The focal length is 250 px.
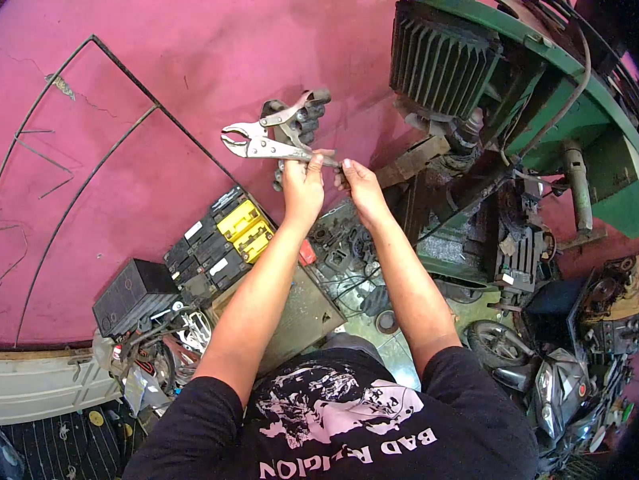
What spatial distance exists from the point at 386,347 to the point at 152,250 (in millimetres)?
1308

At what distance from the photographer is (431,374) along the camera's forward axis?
0.984ft

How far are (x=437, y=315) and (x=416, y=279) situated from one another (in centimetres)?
7.4

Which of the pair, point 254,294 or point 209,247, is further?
point 209,247

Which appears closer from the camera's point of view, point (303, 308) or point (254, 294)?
point (254, 294)

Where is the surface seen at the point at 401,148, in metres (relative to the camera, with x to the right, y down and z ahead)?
(0.518, -0.565, 1.396)

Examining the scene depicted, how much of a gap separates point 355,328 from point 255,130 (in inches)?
51.64

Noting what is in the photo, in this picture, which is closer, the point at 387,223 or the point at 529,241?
the point at 387,223

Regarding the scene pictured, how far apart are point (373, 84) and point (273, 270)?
73.8 cm

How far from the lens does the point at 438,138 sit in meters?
1.088

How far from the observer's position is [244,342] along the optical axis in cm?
32.7

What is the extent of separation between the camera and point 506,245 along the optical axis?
0.742 metres

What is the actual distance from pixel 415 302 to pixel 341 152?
75.9cm

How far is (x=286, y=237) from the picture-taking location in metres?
0.384

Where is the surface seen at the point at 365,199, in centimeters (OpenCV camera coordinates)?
(8.0, -7.0, 41.5)

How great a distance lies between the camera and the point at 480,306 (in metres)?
1.349

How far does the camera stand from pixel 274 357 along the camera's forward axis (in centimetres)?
71.0

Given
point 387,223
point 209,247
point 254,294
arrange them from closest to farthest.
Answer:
point 254,294 < point 387,223 < point 209,247

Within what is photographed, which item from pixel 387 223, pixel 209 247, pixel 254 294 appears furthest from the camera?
pixel 209 247

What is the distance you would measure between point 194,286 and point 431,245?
2.854 feet

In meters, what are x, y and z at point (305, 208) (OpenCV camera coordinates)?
(-0.022, -0.050, 0.386)

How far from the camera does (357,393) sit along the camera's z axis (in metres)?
0.318

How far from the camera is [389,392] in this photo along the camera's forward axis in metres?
0.286
